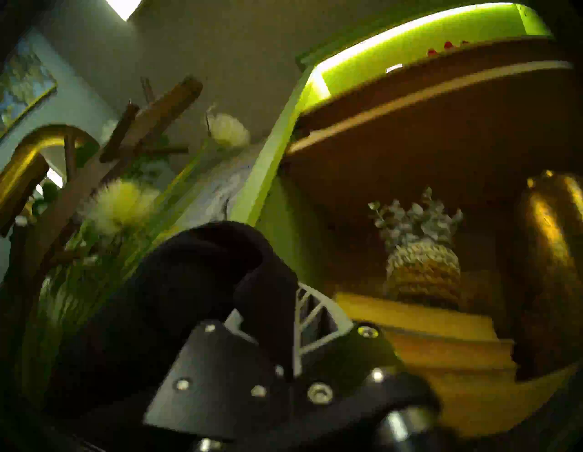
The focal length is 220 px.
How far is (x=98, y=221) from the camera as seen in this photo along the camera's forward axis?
326 millimetres

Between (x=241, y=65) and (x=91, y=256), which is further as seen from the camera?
(x=241, y=65)

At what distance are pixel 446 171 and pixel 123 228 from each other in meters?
0.584

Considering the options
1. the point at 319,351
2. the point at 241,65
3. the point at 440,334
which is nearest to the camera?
the point at 319,351

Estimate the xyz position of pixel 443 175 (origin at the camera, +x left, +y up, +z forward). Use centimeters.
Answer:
(-28.6, 9.0, 37.8)

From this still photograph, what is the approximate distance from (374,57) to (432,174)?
0.597 meters

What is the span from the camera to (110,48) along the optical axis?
111.4 centimetres

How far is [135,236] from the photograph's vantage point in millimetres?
410

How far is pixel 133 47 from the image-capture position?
3.668 feet

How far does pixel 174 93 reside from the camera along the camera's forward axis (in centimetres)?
61.0

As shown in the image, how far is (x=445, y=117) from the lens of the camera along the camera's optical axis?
303 millimetres

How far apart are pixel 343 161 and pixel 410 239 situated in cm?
20.2

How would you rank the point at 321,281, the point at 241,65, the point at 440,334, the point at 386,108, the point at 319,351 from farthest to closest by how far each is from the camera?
the point at 241,65 → the point at 321,281 → the point at 386,108 → the point at 440,334 → the point at 319,351

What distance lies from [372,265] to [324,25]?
114.3cm

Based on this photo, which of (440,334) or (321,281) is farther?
(321,281)

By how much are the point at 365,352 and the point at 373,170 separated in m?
0.404

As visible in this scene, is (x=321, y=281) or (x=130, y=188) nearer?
(x=130, y=188)

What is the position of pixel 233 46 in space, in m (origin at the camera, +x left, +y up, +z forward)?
(0.298, 0.972, 1.085)

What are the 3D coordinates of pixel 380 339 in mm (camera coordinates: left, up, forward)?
(-32, -39, 71)

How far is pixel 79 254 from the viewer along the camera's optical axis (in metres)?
0.350

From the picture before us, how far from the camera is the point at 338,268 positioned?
1.733 feet

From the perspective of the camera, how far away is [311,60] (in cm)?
77.5

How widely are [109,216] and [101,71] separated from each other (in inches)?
70.65
